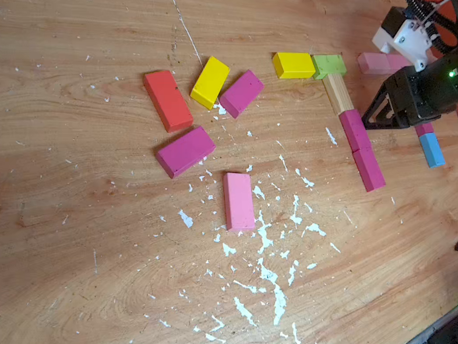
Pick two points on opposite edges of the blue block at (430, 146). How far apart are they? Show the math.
Real size ≈ 5.8 cm
Edges: (426, 133), (437, 166)
Size in pixels = √((437 - 426)² + (166 - 133)²) = 35 px
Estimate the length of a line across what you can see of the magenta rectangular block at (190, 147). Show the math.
Real size ≈ 6.2 cm
Edges: (162, 167), (208, 136)
Size in pixels = √((208 - 162)² + (167 - 136)²) = 55 px
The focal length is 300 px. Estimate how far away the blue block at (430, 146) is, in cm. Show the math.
Distance from the camera = focal length × real size / size in pixels = 300 × 5.8 / 35 = 49.7 cm
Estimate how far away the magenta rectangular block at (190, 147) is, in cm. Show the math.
Distance from the camera = focal length × real size / size in pixels = 300 × 6.2 / 55 = 33.8 cm
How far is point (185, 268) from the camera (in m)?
0.301
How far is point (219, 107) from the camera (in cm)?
36.4
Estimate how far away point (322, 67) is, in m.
0.445
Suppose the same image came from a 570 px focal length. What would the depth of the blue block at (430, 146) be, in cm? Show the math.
Distance from the camera = focal length × real size / size in pixels = 570 × 5.8 / 35 = 94.5 cm
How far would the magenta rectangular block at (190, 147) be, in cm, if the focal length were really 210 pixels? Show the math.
Distance from the camera = focal length × real size / size in pixels = 210 × 6.2 / 55 = 23.7 cm
